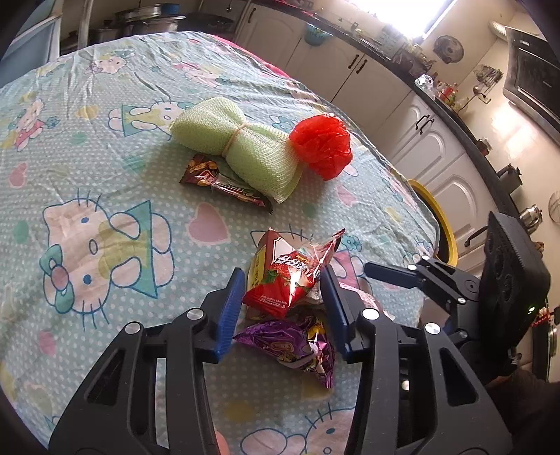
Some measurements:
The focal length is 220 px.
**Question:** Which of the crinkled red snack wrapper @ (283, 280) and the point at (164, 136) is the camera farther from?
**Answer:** The point at (164, 136)

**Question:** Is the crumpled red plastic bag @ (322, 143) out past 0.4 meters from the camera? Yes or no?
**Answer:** No

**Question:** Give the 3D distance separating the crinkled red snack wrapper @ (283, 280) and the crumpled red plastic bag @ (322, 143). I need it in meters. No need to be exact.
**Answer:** 0.14 meters

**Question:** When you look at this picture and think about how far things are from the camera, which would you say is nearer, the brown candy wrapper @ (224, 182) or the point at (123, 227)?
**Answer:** The point at (123, 227)

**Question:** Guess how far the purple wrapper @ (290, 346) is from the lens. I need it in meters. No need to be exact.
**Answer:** 0.11 meters

